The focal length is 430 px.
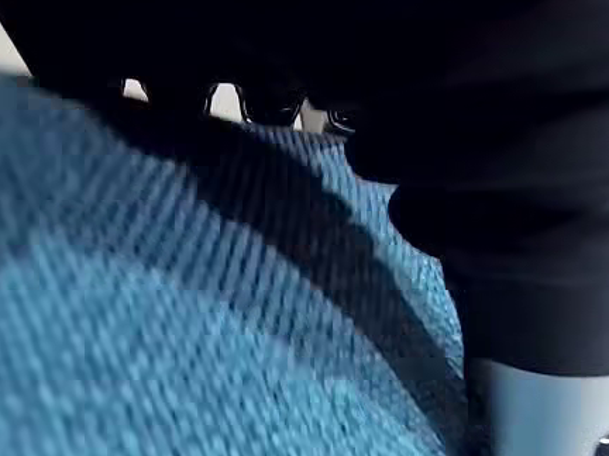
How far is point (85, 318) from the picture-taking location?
6.5 cm

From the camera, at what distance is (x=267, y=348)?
78 millimetres

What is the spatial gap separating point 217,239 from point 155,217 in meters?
0.013

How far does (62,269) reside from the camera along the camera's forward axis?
0.225 ft

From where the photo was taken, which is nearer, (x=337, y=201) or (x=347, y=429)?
(x=347, y=429)

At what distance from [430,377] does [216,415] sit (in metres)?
0.052

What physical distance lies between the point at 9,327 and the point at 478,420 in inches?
3.31

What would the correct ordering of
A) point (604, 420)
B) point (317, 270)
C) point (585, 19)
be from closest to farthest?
point (585, 19) → point (604, 420) → point (317, 270)

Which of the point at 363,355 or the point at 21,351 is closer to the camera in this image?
the point at 21,351

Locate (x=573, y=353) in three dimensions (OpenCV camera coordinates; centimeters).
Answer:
(4.0, 1.9, 6.6)

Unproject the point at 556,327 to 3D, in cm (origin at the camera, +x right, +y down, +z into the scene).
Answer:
(3.7, 1.5, 6.4)

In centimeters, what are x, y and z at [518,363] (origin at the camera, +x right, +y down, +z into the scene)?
(3.5, 2.3, 7.1)

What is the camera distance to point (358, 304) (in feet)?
0.317

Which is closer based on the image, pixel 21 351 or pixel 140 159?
pixel 21 351

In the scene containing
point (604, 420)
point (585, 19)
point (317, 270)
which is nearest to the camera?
point (585, 19)

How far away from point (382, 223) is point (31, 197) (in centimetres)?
8.1

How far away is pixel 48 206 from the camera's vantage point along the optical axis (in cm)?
7.4

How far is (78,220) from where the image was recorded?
75mm

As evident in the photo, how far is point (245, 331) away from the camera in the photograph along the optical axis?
7.8cm

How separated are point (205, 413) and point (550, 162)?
0.199 ft

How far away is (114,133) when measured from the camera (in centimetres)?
9.1

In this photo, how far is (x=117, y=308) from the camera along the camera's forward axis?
0.225ft
